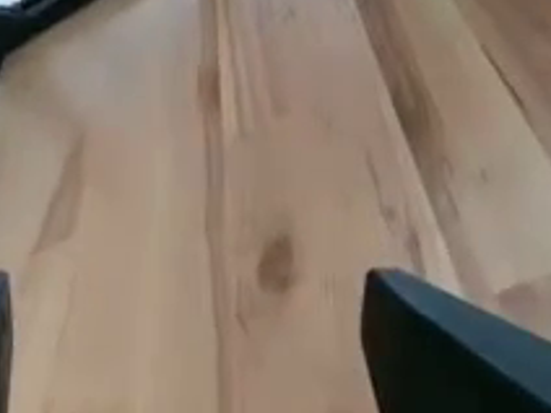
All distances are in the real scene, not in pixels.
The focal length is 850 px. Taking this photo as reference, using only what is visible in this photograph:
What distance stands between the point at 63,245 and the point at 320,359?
19.7 cm

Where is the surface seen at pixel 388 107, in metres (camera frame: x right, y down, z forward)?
(0.049, -0.045, 0.395)

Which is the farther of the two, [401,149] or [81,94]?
[81,94]

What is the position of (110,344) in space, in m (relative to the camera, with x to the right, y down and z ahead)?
(-0.074, 0.061, 0.370)

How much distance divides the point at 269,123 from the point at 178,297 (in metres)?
0.112

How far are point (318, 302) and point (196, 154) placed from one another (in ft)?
0.486

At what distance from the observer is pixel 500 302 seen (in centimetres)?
28.9

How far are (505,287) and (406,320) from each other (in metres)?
0.204

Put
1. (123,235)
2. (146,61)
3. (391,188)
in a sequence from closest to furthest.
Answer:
(391,188)
(123,235)
(146,61)

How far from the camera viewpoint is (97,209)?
0.460 meters

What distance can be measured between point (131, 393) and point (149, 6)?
389mm

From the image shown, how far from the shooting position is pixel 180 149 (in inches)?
18.22

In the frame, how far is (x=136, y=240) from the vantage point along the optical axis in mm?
419

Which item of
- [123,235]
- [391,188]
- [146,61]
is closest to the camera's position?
[391,188]

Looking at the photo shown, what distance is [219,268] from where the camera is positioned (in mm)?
371

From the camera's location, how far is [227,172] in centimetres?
42.2

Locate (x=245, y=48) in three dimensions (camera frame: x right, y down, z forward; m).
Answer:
(-0.019, -0.096, 0.511)

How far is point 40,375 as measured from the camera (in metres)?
0.377

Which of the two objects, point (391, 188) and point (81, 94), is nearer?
point (391, 188)

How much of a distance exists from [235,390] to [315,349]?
3.4cm

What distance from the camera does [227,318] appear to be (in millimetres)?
346

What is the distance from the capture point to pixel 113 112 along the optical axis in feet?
1.772
